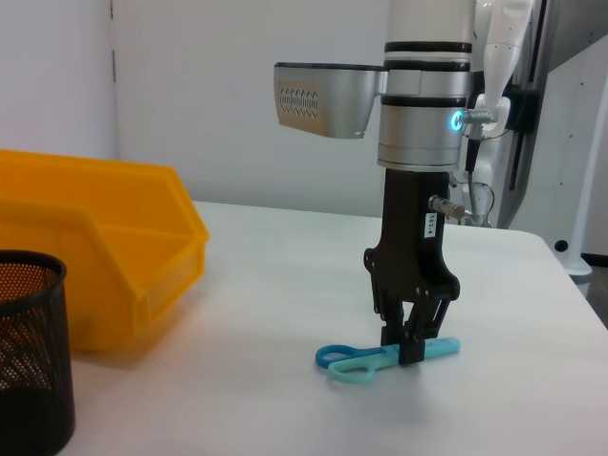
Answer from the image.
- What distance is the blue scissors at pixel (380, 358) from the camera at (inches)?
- The blue scissors at pixel (380, 358) sits about 17.4 inches away.
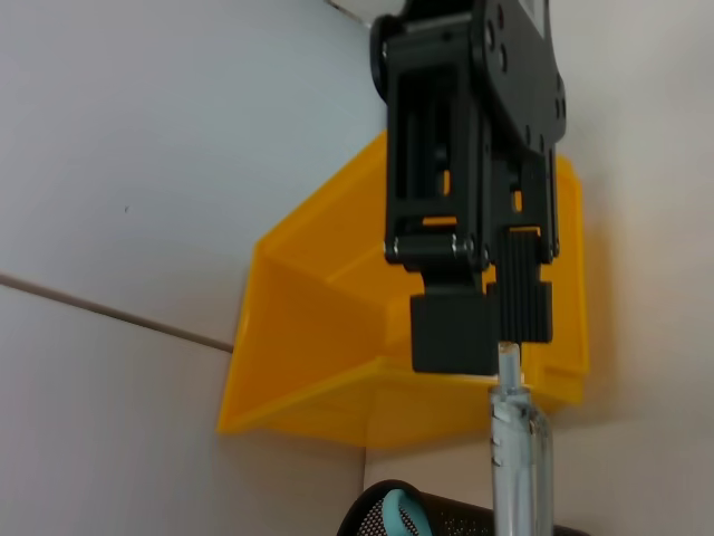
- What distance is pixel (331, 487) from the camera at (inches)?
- Pixel (331, 487) sits about 19.0 inches away.
